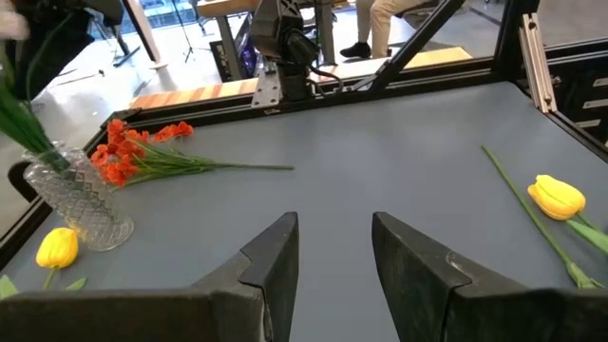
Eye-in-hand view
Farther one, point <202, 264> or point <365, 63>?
Point <365, 63>
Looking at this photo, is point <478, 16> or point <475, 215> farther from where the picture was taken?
Point <478, 16>
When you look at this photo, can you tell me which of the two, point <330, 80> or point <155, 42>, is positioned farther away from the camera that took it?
Point <155, 42>
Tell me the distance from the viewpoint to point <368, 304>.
About 0.269 m
